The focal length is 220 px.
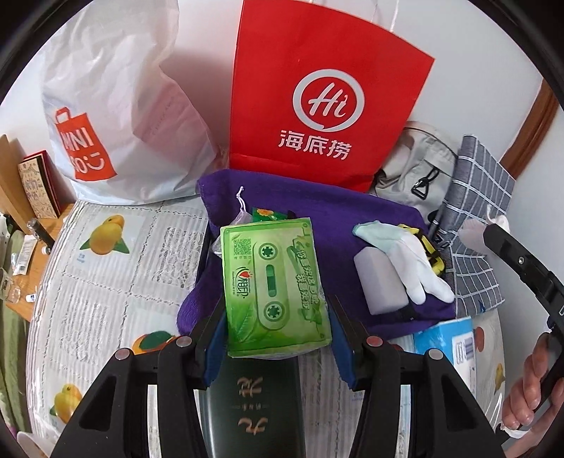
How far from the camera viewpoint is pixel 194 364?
2.66 inches

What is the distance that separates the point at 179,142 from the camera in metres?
0.211

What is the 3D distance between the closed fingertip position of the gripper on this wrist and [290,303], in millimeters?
31

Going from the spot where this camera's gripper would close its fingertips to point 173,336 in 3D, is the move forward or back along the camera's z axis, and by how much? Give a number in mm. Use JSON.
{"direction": "forward", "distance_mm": 61}

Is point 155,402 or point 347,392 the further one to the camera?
point 347,392

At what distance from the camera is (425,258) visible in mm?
223

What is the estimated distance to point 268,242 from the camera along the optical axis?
0.114 m

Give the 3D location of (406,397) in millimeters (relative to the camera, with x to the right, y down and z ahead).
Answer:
(167, 198, 192)

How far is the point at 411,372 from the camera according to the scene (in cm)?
6.1

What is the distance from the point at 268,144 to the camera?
0.869 feet

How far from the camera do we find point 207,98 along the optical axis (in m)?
0.277

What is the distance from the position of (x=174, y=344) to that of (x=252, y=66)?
0.252m

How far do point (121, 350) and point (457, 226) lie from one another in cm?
42.7

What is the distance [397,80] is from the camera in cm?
16.9

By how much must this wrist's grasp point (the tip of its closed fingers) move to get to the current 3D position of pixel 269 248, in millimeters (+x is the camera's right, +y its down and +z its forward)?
(-4, -33, -18)

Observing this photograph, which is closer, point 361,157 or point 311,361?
point 311,361

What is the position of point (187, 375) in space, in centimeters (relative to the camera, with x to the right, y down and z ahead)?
(-3.2, 4.6, 6.2)

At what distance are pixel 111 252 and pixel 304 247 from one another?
0.828 feet

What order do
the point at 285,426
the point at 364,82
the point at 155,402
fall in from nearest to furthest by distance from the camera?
the point at 285,426
the point at 155,402
the point at 364,82

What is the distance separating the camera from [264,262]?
10.9 cm

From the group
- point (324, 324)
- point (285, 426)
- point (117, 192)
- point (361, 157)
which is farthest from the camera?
point (361, 157)

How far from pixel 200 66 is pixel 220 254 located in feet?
0.969

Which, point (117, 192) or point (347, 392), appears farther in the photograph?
point (117, 192)

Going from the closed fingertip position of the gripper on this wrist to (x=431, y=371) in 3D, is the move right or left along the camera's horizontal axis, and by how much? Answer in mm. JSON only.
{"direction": "right", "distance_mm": 55}

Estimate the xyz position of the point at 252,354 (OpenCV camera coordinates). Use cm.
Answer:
(-1.2, 5.1, 9.2)

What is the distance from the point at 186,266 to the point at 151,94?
0.630 feet

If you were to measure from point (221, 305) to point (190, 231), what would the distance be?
18.5cm
